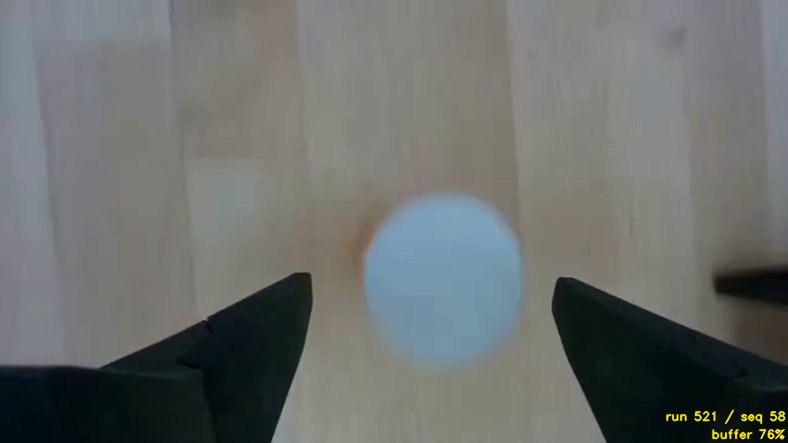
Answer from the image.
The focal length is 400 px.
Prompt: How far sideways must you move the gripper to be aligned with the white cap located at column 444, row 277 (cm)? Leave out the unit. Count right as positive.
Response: 0.2

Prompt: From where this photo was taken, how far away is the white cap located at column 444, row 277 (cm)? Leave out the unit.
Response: 10.7

